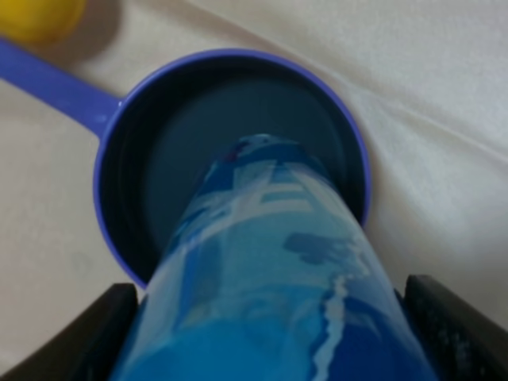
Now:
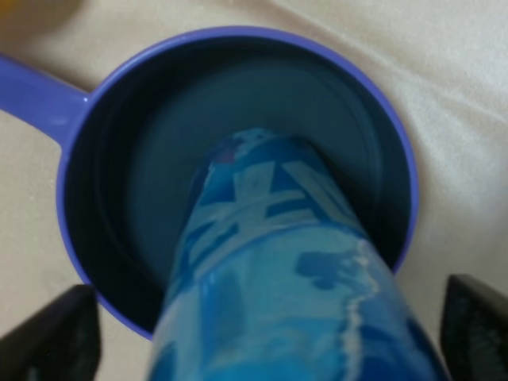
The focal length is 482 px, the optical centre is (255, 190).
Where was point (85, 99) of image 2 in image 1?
[119, 102]
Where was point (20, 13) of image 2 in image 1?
[67, 43]
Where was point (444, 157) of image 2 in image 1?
[392, 154]
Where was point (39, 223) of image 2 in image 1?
[72, 209]
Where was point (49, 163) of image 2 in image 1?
[83, 159]
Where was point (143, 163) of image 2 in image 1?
[157, 158]
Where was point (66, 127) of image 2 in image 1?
[103, 123]
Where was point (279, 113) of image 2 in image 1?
[262, 119]
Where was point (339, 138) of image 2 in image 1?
[310, 138]
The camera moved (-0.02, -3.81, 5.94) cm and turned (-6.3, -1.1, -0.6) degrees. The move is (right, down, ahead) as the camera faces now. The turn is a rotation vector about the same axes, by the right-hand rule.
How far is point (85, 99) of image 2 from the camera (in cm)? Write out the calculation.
In image 1: (119, 102)
Lens distortion: small
With the camera's turn undone = (119, 102) rotated by (6.3, 1.1, 0.6) degrees = (127, 45)
Shift in y = 45 - 99 = -54 px
Pixels from centre = 45 - 190 = -145 px
Depth = (focal length * move down - pixels from centre * move ahead) / shift = (482 * (-3.81) - (-145) * 5.94) / (-54) = (-1836.42 - (-861.3)) / (-54) = -975.12 / (-54) = 18.1 cm
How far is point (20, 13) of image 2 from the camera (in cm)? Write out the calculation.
In image 1: (67, 43)
Lens distortion: small
With the camera's turn undone = (67, 43) rotated by (6.3, 1.1, 0.6) degrees = (72, -18)
Shift in x = 72 - 20 = 52 px
Pixels from centre = 72 - 255 = -183 px
Depth = (focal length * move right - pixels from centre * move ahead) / shift = (482 * (-0.02) - (-183) * 5.94) / 52 = (-9.64 - (-1087.02)) / 52 = 1077.38 / 52 = 20.7 cm
